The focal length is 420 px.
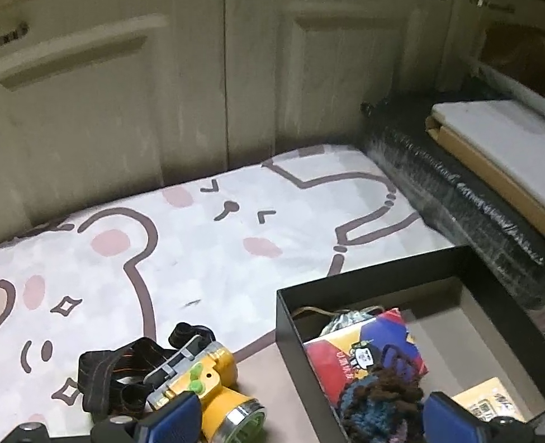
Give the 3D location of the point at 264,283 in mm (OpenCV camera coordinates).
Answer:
(-8, 61, 413)

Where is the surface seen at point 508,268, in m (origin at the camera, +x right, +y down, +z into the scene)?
(0.251, 0.042, 0.394)

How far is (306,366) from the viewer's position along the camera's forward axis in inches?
11.03

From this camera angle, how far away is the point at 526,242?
0.372 metres

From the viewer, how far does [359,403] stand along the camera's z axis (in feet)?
0.800

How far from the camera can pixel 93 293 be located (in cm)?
40.0

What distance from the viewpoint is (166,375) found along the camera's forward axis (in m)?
0.286

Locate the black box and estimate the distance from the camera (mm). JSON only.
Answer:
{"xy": [431, 279], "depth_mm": 384}

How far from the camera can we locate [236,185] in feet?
1.737

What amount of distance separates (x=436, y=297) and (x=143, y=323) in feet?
0.956

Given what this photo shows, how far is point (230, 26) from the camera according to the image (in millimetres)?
454

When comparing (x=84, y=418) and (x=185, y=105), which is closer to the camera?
(x=84, y=418)

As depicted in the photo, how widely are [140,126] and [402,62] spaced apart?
0.384 meters

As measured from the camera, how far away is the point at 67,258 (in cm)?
43.6

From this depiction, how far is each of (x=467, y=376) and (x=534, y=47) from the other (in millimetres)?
653

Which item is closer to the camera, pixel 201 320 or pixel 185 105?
pixel 201 320

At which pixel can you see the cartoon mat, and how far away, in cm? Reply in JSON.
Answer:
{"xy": [118, 251], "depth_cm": 44.5}

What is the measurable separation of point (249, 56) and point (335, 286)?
31.1 cm

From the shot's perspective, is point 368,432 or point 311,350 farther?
point 311,350
